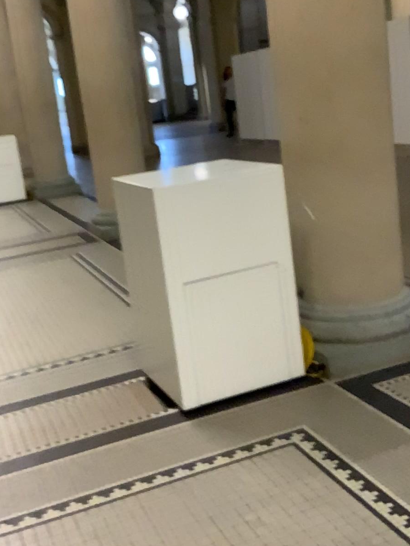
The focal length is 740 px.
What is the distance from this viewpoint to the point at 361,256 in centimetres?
346

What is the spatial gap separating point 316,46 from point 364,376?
149 cm

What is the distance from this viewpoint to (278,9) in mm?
3232

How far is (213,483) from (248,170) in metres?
1.30

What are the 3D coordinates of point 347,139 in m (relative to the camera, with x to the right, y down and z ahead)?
(0.64, -0.60, 3.31)

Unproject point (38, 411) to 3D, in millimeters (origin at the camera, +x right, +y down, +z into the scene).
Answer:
(-765, 632, 3426)

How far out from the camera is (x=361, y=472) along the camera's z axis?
2.58m

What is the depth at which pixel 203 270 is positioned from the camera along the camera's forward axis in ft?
10.3

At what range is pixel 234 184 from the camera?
312cm

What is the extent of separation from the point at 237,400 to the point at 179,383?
28cm

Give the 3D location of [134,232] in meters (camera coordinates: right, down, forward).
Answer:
(-0.31, -0.18, 3.21)

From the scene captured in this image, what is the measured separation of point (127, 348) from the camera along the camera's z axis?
408cm

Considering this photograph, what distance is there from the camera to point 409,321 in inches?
140

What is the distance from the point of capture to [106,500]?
261 centimetres

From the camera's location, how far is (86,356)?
13.3 ft

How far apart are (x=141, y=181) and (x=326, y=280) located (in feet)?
3.41
